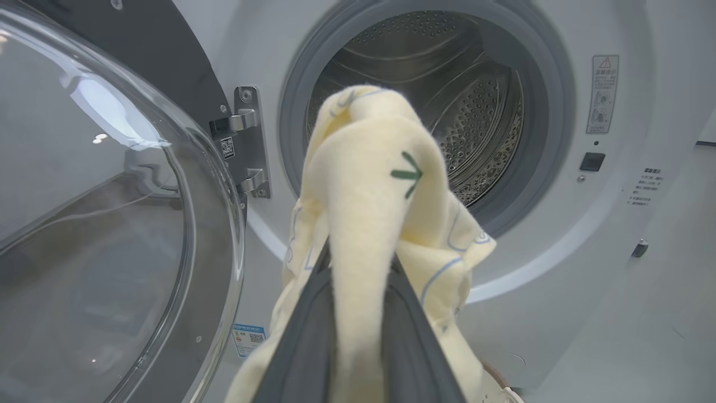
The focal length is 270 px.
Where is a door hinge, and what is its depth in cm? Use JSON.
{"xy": [237, 129], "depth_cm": 28.2}
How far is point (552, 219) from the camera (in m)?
0.352
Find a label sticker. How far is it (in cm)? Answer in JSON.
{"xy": [605, 63], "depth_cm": 26.7}
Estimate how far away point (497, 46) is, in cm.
29.3
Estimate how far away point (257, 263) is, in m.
0.371
